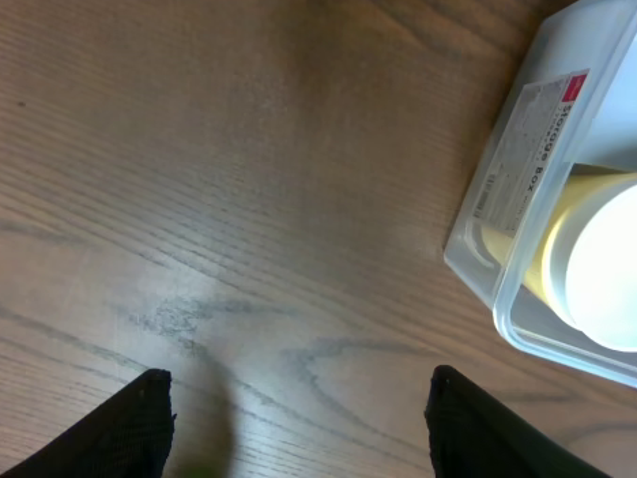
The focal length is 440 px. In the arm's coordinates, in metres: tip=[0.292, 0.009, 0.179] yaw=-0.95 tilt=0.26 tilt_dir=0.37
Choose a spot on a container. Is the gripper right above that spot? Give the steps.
Container: at (609, 78)
Where the gripper would land: (269, 225)
Offset right in the image ≈ 0.135 m
Offset up in the image ≈ 0.079 m
Image right, in the arm's axes = (cos(yaw), sin(yaw)) = (cos(-0.95), sin(-0.95)) = (0.582, -0.813)
Image up, in the arm's axes = (-sin(yaw), cos(yaw)) = (0.813, 0.582)
Move = offset right × image right + offset up × image up = 0.135 × (0.582, -0.813) + 0.079 × (0.813, 0.582) = (0.143, -0.064) m
Goal = tip + move = (0.292, 0.009) + (0.143, -0.064) = (0.435, -0.055) m
Length of the move = √(0.143² + (-0.064)²) = 0.157 m
Lined up (within 0.02 m)? 0.157 ≥ 0.02, so no
